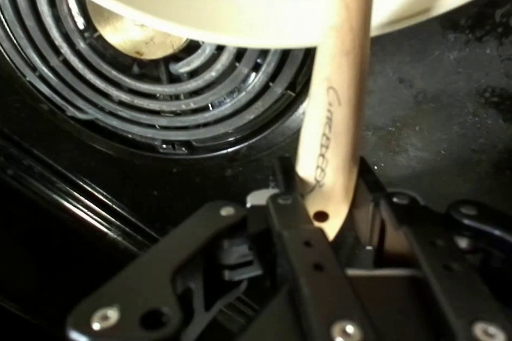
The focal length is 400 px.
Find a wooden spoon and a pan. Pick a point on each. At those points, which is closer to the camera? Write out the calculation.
Wooden spoon: at (338, 111), depth ≈ 14.3 cm
Pan: at (226, 24), depth ≈ 16.8 cm
Comparison: 14.3 < 16.8
Closer to the camera: wooden spoon
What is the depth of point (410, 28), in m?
0.22
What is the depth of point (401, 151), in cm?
26.6
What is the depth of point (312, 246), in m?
0.10
